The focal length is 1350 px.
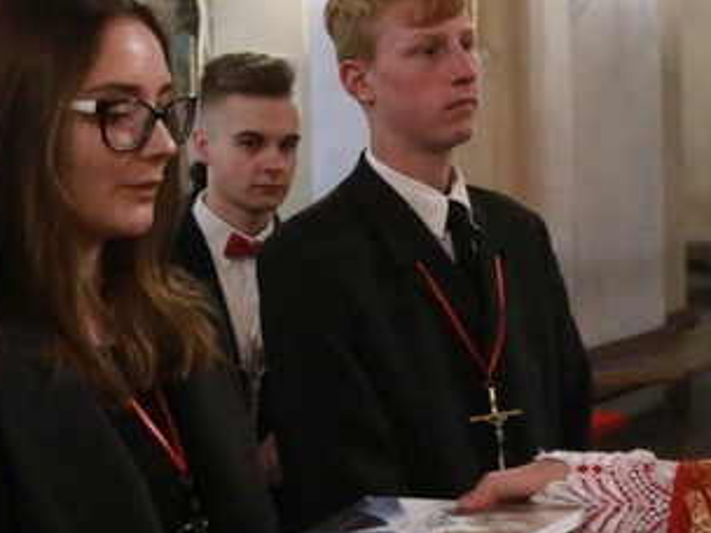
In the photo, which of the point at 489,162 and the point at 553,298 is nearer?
the point at 553,298

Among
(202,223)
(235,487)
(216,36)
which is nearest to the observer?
(235,487)

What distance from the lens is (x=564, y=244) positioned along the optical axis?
7438 millimetres

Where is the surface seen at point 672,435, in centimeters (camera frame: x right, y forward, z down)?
(170, 741, 91)

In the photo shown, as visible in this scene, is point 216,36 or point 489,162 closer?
point 489,162

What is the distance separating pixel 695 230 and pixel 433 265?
10.4m

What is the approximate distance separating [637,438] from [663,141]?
219 centimetres

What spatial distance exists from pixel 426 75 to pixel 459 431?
682 mm

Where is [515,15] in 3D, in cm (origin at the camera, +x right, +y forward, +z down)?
(85, 721, -134)

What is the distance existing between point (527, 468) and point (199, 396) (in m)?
0.43

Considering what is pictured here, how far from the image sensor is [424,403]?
7.72 feet

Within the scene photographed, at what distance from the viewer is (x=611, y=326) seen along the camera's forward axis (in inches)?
306

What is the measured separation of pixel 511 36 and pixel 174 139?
5793 mm

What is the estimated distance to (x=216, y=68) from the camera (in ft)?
12.5

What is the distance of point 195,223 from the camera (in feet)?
12.0

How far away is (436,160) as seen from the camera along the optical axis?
8.47 feet

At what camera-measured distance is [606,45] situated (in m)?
7.65

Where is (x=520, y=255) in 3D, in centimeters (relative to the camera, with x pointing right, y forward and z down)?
(32, 263, -2)

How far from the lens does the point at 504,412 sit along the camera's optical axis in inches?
95.7

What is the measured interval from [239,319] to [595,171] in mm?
4392

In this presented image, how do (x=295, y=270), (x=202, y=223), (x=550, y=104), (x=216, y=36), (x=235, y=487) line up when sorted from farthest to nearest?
(x=216, y=36), (x=550, y=104), (x=202, y=223), (x=295, y=270), (x=235, y=487)

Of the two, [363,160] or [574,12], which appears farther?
[574,12]

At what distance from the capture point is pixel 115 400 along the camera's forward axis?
1535mm
